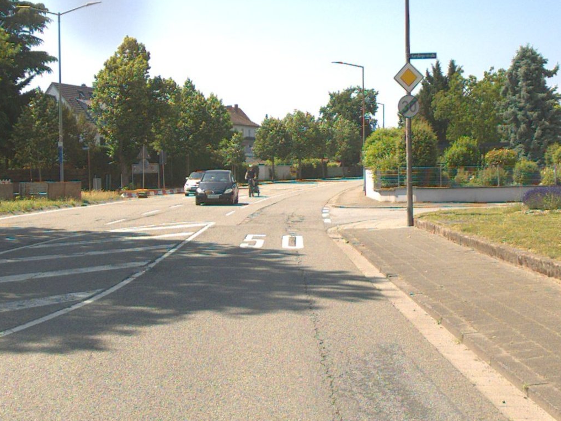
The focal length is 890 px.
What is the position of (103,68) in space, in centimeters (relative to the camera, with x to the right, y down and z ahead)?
(-1328, -1012, 6611)

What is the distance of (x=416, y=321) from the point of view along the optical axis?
9.89m

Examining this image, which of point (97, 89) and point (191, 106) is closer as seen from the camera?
point (97, 89)

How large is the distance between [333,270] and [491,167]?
90.6ft

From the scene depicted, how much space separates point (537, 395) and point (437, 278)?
6.62m

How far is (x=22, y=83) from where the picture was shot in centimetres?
6130

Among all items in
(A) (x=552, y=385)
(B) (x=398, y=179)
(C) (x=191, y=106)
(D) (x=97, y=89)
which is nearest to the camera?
(A) (x=552, y=385)

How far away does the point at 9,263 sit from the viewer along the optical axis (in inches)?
605

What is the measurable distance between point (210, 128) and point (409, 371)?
7129 cm

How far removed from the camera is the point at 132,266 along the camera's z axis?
15.2 meters

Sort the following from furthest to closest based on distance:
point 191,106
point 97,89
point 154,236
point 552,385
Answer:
point 191,106
point 97,89
point 154,236
point 552,385

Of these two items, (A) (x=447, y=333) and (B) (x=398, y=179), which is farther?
(B) (x=398, y=179)

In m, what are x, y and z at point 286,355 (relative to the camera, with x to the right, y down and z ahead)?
(0.04, 1.19, 7.80)

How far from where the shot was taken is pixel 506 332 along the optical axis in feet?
27.9

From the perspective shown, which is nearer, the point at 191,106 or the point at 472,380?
the point at 472,380

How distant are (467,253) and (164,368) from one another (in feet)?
33.1

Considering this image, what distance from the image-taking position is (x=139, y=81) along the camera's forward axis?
212 feet

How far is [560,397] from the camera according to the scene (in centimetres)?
625

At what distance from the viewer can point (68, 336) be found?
28.1 feet

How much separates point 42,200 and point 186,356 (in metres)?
35.5

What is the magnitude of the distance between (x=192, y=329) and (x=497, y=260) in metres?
7.31

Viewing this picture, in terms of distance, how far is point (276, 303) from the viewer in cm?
1090

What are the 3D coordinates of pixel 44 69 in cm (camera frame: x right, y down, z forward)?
(-1633, -929, 6095)
